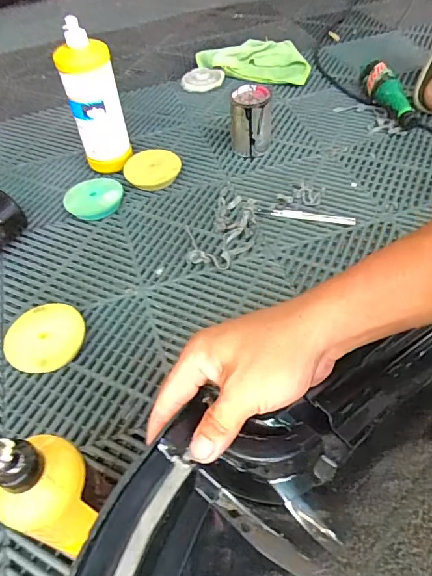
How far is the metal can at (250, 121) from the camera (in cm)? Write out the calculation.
Edge pixels: (252, 83), (251, 159)
Physical span ≈ 13.6 cm
Apparent span = √((252 − 251)² + (159 − 83)²) = 76 px
Focal length ≈ 440 px
Distance = focal length × physical span ÷ apparent span = 440 × 13.6 ÷ 76 = 78.7 cm
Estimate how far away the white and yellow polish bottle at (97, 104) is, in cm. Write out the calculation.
Edge pixels: (67, 14), (120, 170)
Physical span ≈ 27.3 cm
Apparent span = √((120 − 67)² + (170 − 14)²) = 165 px
Distance = focal length × physical span ÷ apparent span = 440 × 27.3 ÷ 165 = 72.8 cm
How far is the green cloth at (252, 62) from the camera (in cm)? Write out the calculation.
Edge pixels: (194, 58), (310, 65)
Physical span ≈ 26.7 cm
Apparent span = √((310 − 194)² + (65 − 58)²) = 116 px
Distance = focal length × physical span ÷ apparent span = 440 × 26.7 ÷ 116 = 101.3 cm
